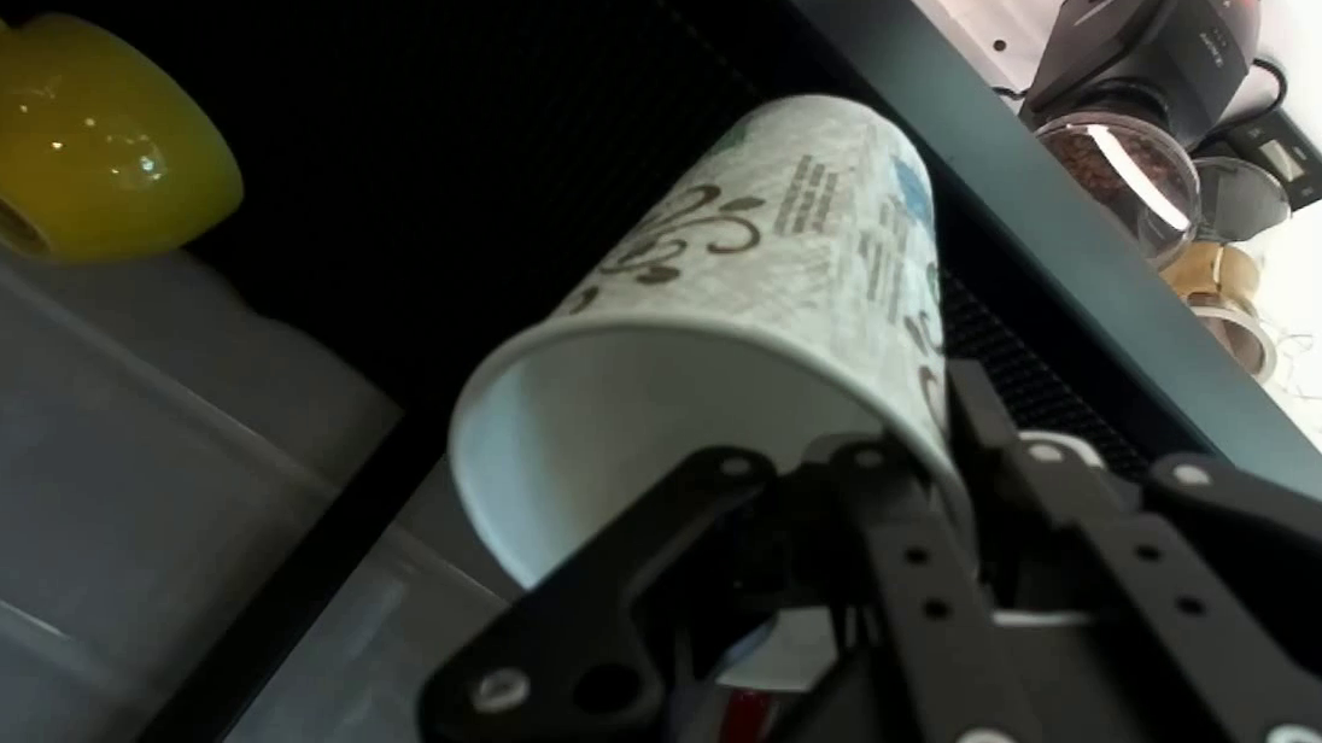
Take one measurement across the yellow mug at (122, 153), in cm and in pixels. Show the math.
Actual size: about 8.2 cm
Edge pixels: (122, 39), (122, 258)
Apparent size = 258 - 39 = 219 px
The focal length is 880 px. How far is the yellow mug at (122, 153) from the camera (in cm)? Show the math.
Depth = focal length * actual size / apparent size = 880 * 8.2 / 219 = 32.9 cm
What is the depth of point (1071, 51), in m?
0.720
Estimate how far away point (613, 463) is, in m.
0.189
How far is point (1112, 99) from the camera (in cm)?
65.9
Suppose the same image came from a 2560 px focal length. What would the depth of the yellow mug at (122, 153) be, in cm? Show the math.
Depth = focal length * actual size / apparent size = 2560 * 8.2 / 219 = 95.9 cm
